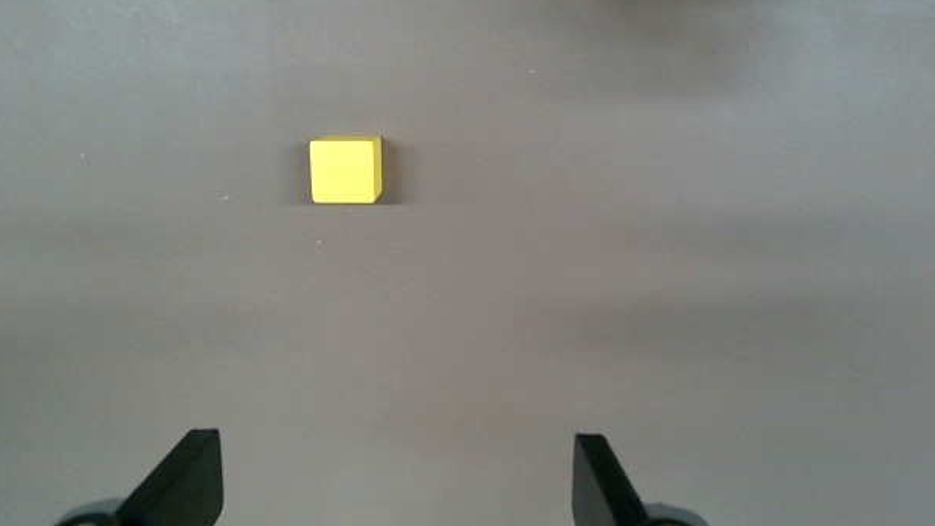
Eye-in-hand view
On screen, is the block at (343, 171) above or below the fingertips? Above
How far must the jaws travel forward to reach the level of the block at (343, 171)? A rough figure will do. Approximately 0.32 m
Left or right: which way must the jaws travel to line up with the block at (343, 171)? Left
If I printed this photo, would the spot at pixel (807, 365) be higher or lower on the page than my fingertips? Higher
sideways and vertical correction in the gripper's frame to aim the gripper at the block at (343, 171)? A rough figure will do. Left by 0.06 m, up by 0.07 m
